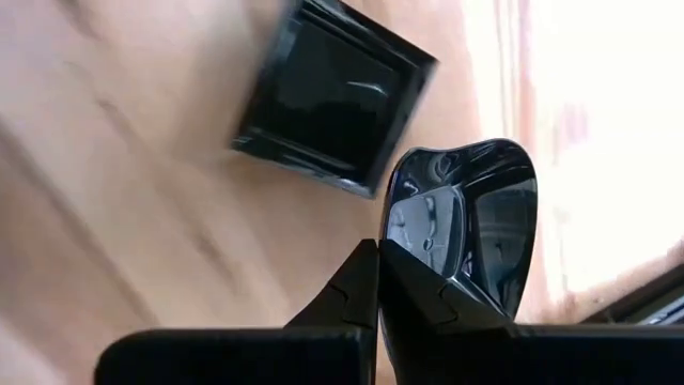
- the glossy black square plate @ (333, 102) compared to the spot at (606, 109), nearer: glossy black square plate @ (333, 102)
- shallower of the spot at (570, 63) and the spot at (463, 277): spot at (463, 277)
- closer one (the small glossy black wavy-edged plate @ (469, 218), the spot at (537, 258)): small glossy black wavy-edged plate @ (469, 218)
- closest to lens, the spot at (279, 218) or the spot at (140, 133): spot at (140, 133)
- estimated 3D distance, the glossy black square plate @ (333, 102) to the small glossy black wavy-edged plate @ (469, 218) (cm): 7
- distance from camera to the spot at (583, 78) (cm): 19
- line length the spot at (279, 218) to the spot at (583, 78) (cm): 18
